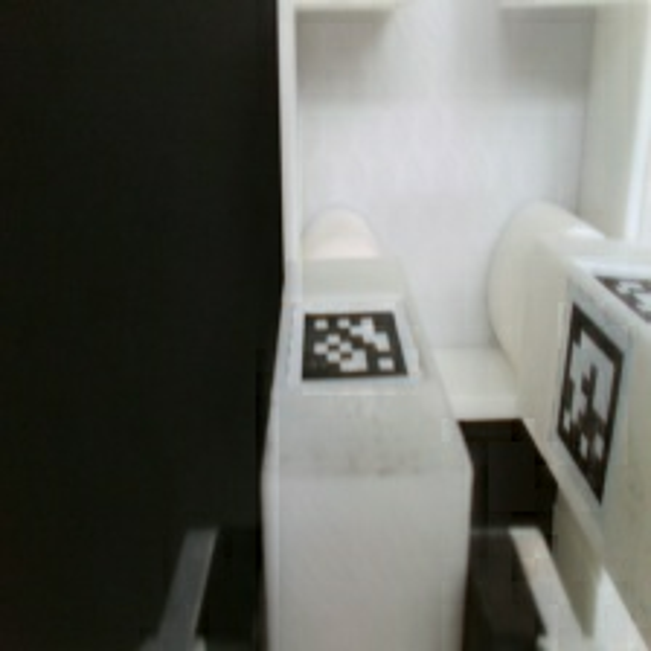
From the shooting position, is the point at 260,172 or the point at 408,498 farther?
the point at 260,172

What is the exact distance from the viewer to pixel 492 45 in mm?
143

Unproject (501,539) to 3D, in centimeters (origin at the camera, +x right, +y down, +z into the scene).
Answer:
(2.7, 2.0, 7.4)

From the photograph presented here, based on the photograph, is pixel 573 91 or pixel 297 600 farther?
pixel 573 91

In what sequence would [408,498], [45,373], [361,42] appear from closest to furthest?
[408,498]
[361,42]
[45,373]

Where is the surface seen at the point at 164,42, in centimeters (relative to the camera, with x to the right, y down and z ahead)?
(-5.2, -4.9, 14.4)

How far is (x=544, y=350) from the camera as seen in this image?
12.1cm

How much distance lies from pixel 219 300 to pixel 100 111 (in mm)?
50

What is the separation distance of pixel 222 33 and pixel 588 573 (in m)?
0.155

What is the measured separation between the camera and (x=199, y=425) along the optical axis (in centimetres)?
16.7

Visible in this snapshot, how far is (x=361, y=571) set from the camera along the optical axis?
6.4 centimetres

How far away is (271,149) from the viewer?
0.493ft

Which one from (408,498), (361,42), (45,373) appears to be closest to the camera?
(408,498)

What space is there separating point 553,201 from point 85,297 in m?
0.158

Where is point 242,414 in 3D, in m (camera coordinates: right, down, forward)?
(-0.032, 0.019, 0.167)

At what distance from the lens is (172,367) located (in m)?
0.163

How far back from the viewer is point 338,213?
0.489ft

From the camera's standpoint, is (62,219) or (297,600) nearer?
(297,600)

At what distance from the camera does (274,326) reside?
6.35 inches

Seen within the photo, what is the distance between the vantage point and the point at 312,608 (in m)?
0.065

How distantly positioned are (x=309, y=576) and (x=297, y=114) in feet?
0.326

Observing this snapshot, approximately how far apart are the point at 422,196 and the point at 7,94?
0.134 meters

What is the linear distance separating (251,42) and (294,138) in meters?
0.035
